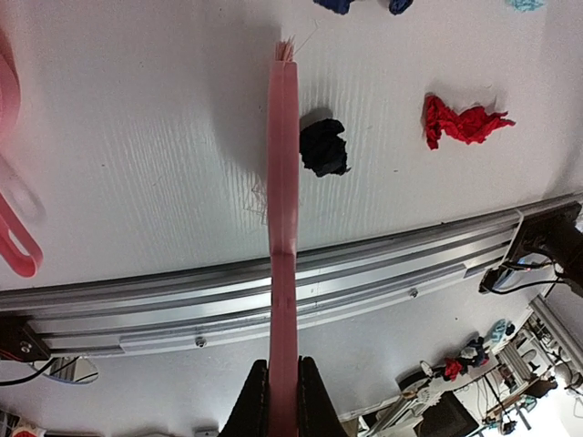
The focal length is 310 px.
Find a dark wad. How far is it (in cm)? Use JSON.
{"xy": [323, 147], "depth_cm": 20.0}
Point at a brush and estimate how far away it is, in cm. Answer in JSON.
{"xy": [283, 182], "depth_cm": 10.4}
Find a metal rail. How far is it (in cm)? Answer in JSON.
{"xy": [364, 282], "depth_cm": 30.1}
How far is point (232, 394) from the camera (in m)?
0.382
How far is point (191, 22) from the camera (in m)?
0.149
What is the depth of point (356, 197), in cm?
25.0
